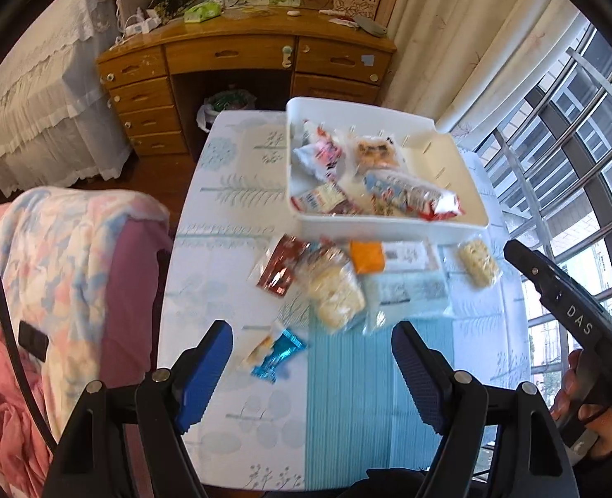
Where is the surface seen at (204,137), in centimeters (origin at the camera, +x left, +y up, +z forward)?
(54.3, 60.1, 119.5)

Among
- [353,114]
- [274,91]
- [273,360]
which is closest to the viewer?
[273,360]

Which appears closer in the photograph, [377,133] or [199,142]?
[377,133]

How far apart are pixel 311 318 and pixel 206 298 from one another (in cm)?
14.2

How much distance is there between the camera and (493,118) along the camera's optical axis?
0.397 meters

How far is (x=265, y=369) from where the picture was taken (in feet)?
0.866

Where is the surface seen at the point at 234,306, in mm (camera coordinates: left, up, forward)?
(93, -75, 318)

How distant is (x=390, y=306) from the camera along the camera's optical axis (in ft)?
1.005

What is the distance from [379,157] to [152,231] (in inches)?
21.75

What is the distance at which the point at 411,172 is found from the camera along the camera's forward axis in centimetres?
45.5

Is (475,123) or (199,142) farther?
(199,142)

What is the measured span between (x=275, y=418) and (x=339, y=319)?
0.151m

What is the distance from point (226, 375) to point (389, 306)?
22.5 cm

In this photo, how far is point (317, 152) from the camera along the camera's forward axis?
0.373 meters

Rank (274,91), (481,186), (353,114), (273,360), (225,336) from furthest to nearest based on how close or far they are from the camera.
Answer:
1. (274,91)
2. (481,186)
3. (353,114)
4. (273,360)
5. (225,336)

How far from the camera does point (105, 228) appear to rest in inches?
16.38

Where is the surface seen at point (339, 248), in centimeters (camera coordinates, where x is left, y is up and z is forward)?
(-4.4, 0.1, 33.4)

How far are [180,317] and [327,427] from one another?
241 millimetres

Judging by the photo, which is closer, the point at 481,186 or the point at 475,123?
the point at 475,123

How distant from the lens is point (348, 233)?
32.4 centimetres

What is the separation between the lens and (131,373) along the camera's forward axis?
1.526 feet

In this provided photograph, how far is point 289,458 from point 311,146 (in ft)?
1.447

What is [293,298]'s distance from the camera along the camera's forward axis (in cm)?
33.2
